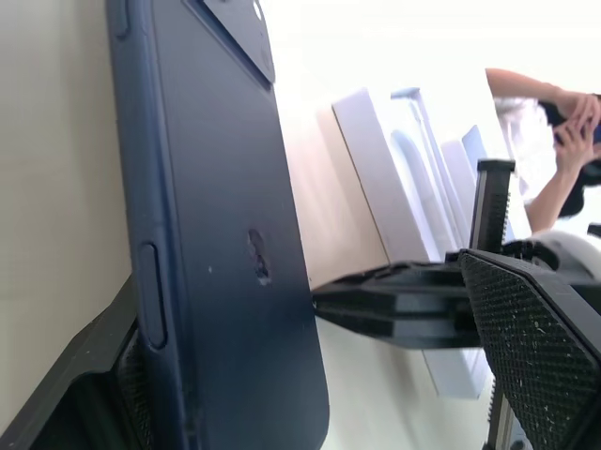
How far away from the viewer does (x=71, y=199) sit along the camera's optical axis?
0.09 m

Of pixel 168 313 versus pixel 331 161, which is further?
pixel 331 161

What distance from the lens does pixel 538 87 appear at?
934 mm

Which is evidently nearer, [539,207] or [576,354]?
[576,354]

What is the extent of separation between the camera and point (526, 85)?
3.089ft

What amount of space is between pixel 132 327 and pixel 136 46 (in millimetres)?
51

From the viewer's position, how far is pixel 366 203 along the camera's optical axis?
22.2cm

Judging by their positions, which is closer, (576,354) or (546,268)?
(576,354)

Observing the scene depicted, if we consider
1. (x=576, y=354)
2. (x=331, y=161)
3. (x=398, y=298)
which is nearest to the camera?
(x=576, y=354)

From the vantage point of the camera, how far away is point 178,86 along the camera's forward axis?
74 millimetres

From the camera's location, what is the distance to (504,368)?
80mm

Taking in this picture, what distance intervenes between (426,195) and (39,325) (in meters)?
0.23

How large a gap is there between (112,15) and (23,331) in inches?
2.65

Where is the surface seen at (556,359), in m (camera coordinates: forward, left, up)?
(0.062, -0.044, -0.023)

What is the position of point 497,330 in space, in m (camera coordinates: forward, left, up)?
(0.083, -0.045, -0.024)

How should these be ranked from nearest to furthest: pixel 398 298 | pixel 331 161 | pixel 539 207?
1. pixel 398 298
2. pixel 331 161
3. pixel 539 207

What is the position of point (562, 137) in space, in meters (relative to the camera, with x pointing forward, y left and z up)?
(0.896, -0.641, 0.222)

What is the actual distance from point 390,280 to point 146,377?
94 mm

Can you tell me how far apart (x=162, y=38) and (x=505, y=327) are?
93 millimetres

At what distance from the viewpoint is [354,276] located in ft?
0.47

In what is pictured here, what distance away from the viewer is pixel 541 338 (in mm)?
66

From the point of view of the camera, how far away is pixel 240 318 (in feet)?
0.27

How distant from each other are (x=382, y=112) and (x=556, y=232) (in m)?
0.11
